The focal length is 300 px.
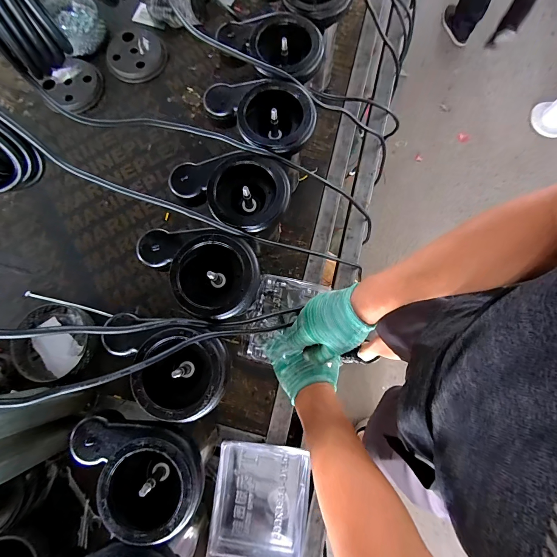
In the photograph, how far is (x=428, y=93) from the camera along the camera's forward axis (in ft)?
5.028

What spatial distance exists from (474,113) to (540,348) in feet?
5.684

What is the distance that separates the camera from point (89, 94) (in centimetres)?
65.5

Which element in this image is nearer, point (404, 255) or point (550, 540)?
point (550, 540)

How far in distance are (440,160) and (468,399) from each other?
57.43 inches

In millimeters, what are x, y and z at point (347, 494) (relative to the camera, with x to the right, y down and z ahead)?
(73, 231, 320)

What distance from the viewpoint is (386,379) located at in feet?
4.266

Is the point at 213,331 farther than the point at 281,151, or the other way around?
the point at 281,151

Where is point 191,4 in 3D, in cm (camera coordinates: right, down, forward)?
(-19.0, -60.0, 65.7)

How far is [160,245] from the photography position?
406 mm

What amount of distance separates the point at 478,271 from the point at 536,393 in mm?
152

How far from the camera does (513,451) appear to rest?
0.250m

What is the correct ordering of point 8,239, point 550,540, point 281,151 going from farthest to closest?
point 8,239, point 281,151, point 550,540

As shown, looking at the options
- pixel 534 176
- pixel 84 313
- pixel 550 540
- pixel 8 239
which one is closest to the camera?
pixel 550 540

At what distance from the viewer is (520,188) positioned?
4.779 ft

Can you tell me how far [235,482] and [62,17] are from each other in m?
1.028

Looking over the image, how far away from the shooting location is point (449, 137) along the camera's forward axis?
1493 millimetres

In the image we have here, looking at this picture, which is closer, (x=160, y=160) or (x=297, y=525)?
(x=297, y=525)

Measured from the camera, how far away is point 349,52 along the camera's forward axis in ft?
2.226

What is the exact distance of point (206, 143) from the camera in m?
0.626

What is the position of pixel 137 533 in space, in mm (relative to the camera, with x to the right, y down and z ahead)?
(-159, 288, 339)

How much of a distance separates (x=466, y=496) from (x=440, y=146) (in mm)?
1596

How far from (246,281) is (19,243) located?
0.539 metres
